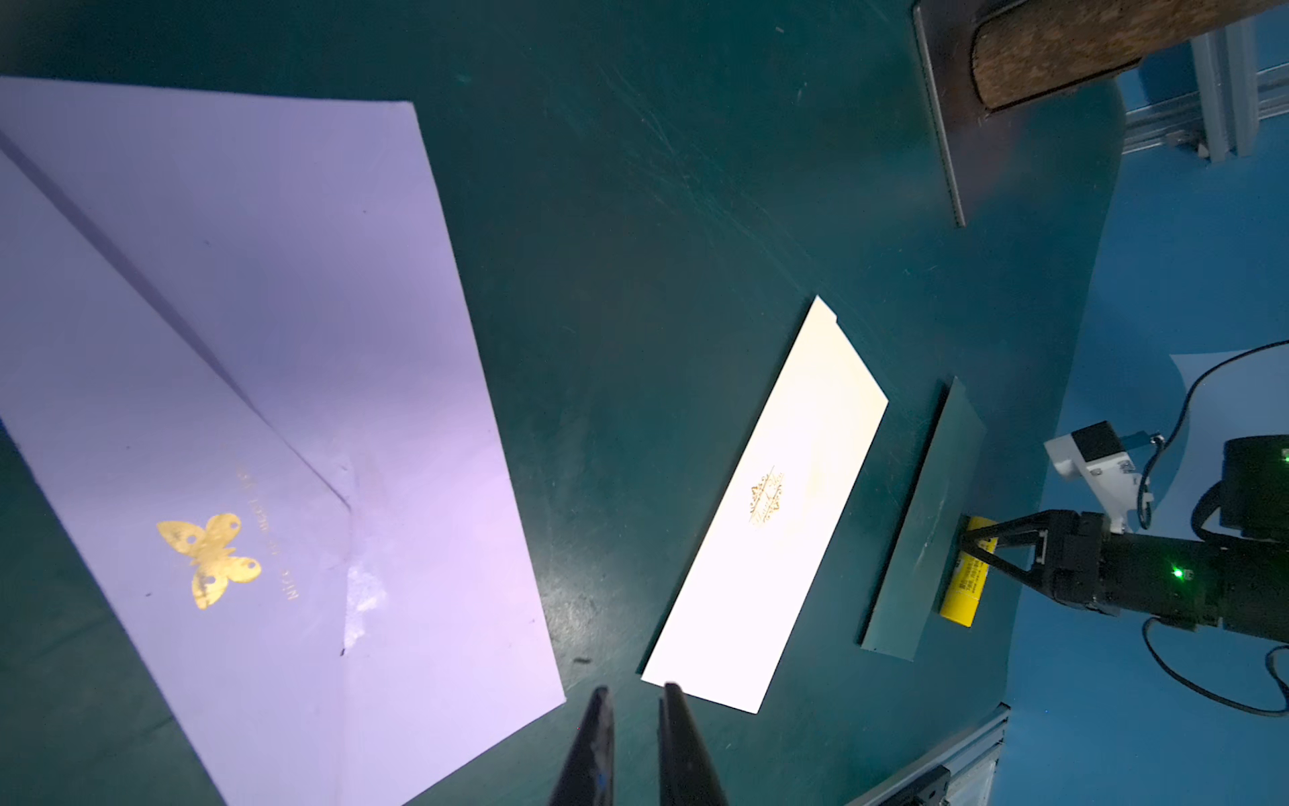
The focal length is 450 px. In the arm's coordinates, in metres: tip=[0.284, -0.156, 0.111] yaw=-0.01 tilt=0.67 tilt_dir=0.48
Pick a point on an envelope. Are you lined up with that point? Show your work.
Envelope: pixel (248, 407)
Going straight down, the gripper lands at: (493, 531)
Gap right in the picture: about -0.068 m
Gap up in the picture: about 0.050 m
Picture right, in the arm's axes = (cos(yaw), sin(yaw)) = (cos(-0.01), sin(-0.01)) = (1.000, -0.010)
Picture up, in the arm's axes = (-sin(yaw), cos(yaw)) = (0.010, 1.000)
Move = gap right * picture right + gap up * picture up = -0.068 * (1.000, -0.010) + 0.050 * (0.010, 1.000) = (-0.068, 0.051) m
Target = tip + move = (0.284, -0.156) + (-0.068, 0.051) = (0.216, -0.105) m
Length of the move = sqrt((-0.068)^2 + 0.051^2) = 0.085 m
Lined up (within 0.02 m)? 0.085 >= 0.02, so no
